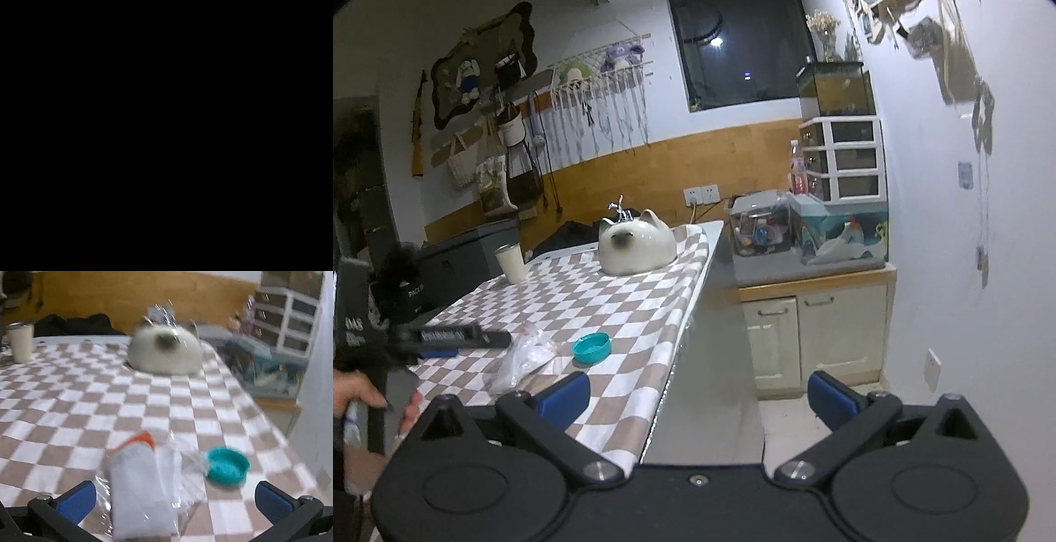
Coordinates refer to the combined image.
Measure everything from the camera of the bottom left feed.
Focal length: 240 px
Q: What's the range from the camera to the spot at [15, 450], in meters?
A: 0.260 meters
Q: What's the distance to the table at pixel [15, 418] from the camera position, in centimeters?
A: 32.9 centimeters
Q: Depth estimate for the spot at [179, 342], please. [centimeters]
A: 51.3 centimeters
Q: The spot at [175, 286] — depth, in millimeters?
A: 1376 millimeters
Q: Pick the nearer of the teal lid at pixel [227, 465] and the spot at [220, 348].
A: the teal lid at pixel [227, 465]
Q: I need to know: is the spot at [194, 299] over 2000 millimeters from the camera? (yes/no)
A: no
